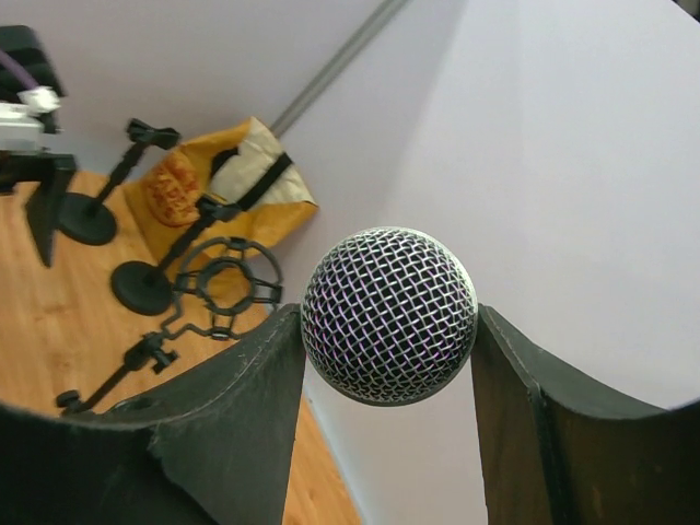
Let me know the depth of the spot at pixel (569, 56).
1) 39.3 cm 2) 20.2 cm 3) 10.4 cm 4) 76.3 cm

4

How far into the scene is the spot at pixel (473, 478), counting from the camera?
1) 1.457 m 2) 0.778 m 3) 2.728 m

2

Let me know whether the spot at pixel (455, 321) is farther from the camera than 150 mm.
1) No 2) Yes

1

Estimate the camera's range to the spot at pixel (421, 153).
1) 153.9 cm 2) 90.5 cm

2

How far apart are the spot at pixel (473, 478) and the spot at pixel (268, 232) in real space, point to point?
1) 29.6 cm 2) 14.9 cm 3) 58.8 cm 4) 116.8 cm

3

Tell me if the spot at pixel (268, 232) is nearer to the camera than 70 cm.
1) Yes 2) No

2

